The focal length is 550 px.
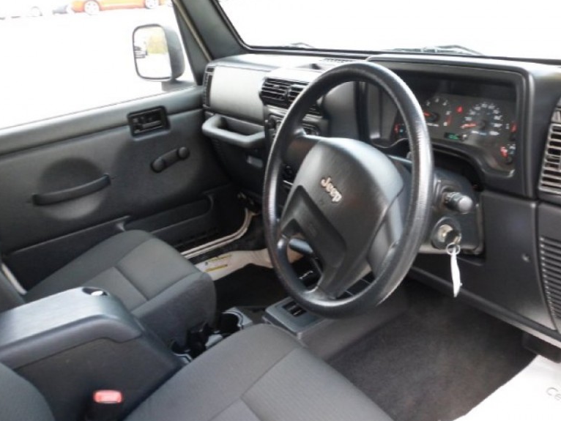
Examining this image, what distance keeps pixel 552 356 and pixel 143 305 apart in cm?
135

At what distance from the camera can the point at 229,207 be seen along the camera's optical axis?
2.73 m

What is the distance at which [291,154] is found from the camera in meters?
1.44

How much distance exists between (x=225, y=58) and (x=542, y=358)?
1.88 m

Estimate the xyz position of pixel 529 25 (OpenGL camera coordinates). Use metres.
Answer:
(0.74, 0.55, -1.57)

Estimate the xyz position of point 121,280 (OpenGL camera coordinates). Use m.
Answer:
(-0.52, -0.23, -1.85)

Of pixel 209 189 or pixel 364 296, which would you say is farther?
pixel 209 189

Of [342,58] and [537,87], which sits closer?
[537,87]

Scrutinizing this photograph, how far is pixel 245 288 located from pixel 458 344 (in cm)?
100

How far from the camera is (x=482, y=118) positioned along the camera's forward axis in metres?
1.32

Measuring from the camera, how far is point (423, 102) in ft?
4.84

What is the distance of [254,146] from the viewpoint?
223 cm

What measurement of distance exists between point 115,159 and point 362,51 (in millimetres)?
1135

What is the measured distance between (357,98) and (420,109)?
51 cm

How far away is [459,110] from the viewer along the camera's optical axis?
138cm

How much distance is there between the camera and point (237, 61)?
253cm

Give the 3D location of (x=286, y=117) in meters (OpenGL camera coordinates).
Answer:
(0.02, 0.24, -1.39)

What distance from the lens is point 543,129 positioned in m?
1.18

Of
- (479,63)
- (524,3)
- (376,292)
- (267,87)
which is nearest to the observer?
(376,292)

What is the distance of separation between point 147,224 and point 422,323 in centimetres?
128

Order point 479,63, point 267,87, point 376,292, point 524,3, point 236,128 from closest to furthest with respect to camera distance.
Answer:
point 376,292
point 479,63
point 524,3
point 267,87
point 236,128

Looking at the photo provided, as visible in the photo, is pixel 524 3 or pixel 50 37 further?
pixel 50 37

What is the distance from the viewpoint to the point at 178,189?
8.37ft
